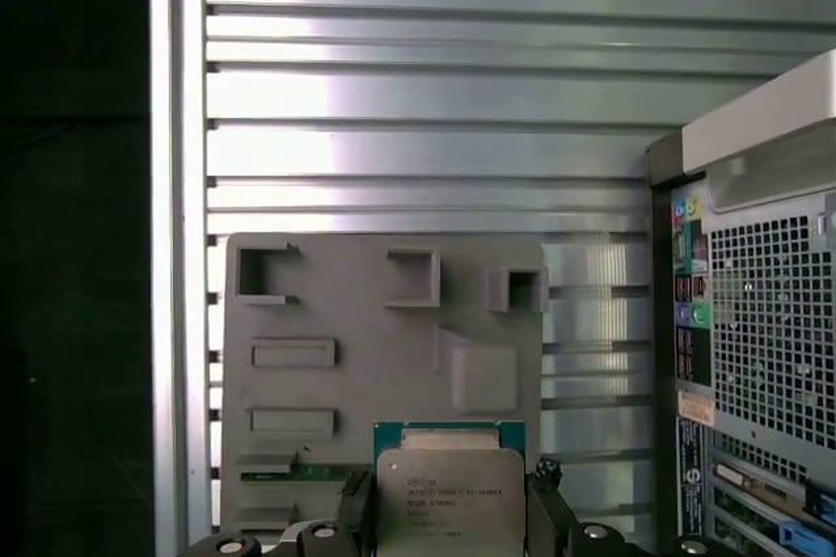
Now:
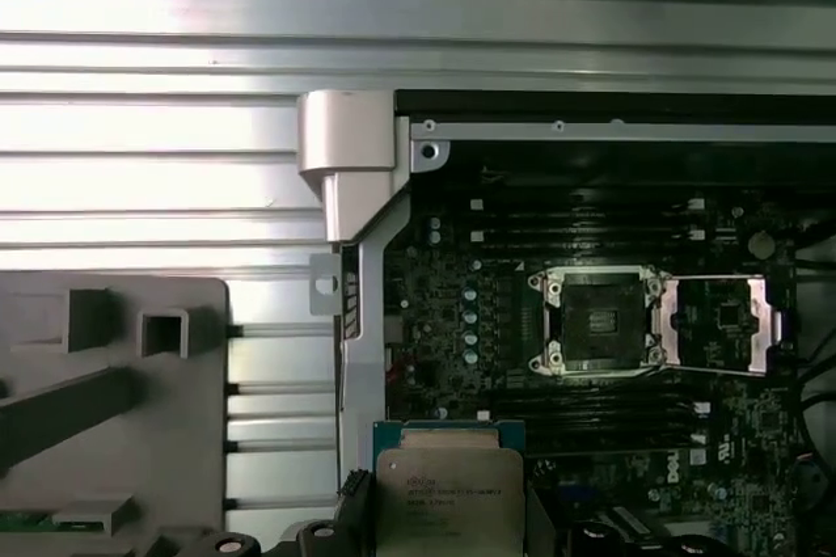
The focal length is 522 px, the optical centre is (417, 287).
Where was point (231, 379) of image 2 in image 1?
[548, 339]
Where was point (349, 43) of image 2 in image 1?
[656, 19]
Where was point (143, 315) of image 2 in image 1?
[506, 270]
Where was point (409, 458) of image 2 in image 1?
moved
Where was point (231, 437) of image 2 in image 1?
[545, 394]
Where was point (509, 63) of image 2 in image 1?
[800, 39]
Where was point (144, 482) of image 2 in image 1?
hidden
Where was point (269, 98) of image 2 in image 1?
[583, 70]
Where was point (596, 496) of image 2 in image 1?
out of view
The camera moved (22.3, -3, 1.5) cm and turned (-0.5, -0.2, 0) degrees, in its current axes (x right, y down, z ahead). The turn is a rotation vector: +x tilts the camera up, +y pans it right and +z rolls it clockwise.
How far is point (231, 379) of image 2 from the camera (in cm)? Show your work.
Same point in image 1: (548, 339)
Lens distortion: small
Without the rotation = (548, 339) rotated by (0.5, 0.2, 0) degrees = (550, 334)
Shift in x = 550 - 231 = 319 px
Pixels from centre = 550 - 417 = 133 px
Depth = (focal length * move right - pixels from centre * move ahead) / shift = (522 * 22.3 - 133 * 1.5) / 319 = (11640.6 - 199.5) / 319 = 11441.1 / 319 = 35.9 cm
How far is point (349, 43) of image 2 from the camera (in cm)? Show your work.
Same point in image 1: (656, 19)
Lens distortion: small
Without the rotation = (656, 19) rotated by (0.5, 0.2, 0) degrees = (659, 13)
Shift in x = 659 - 349 = 310 px
Pixels from centre = 659 - 417 = 242 px
Depth = (focal length * move right - pixels from centre * move ahead) / shift = (522 * 22.3 - 242 * 1.5) / 310 = (11640.6 - 363) / 310 = 11277.6 / 310 = 36.4 cm
